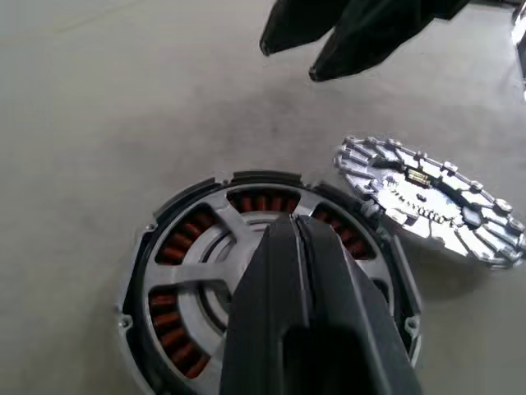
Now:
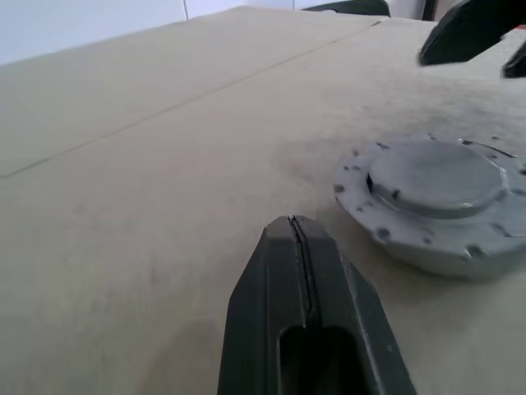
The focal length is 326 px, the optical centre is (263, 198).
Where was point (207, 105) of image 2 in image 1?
out of view
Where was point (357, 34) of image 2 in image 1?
out of view
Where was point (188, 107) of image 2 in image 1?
out of view
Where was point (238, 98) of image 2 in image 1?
[27, 71]
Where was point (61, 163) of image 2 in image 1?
out of view
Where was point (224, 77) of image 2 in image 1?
[11, 35]
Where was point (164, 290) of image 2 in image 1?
out of view
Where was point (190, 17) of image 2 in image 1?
out of view
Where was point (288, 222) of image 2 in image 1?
on the gripper
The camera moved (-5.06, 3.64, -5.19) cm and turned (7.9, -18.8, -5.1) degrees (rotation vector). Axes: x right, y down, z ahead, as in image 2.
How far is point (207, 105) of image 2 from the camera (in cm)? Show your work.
Match in image 1: out of view, so can't triangulate
Depth ~ 31.5 cm
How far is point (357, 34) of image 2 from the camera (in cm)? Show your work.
Match in image 1: out of view, so can't triangulate
Depth ~ 51.0 cm
